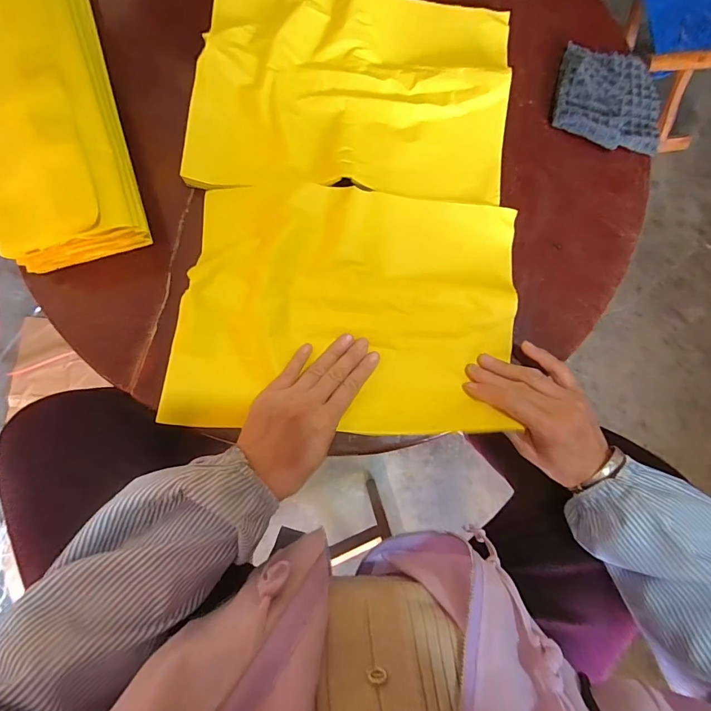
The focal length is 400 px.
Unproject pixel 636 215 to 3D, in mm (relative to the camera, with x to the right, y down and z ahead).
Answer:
(328, -164, 465)

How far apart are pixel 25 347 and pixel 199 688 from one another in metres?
0.999

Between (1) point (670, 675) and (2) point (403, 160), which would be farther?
(2) point (403, 160)

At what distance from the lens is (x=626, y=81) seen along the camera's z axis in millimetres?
474

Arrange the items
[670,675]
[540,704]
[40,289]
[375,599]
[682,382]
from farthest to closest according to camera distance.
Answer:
1. [682,382]
2. [40,289]
3. [670,675]
4. [375,599]
5. [540,704]

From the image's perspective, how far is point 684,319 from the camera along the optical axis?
983mm

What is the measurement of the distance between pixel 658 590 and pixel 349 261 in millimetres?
399

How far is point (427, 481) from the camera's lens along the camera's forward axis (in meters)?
0.902

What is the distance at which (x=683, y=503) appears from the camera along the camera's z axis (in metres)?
0.335

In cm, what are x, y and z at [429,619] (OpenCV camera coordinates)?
(4.6, 16.4, 24.8)

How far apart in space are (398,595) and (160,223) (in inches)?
16.87

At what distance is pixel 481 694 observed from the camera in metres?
0.210

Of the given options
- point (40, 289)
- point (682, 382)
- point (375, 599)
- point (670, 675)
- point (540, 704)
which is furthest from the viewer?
point (682, 382)

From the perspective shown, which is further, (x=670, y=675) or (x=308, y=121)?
(x=308, y=121)

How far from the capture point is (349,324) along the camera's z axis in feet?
1.388

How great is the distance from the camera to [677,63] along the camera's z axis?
0.742 meters

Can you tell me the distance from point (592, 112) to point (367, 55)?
0.866 feet

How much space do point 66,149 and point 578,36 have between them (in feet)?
1.910

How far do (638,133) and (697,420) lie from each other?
0.790m

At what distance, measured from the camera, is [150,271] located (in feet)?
1.405

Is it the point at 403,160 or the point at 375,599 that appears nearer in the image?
the point at 375,599

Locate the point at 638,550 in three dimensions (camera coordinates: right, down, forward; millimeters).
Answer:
(238, 164, 334)

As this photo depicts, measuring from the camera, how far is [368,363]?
0.414 meters
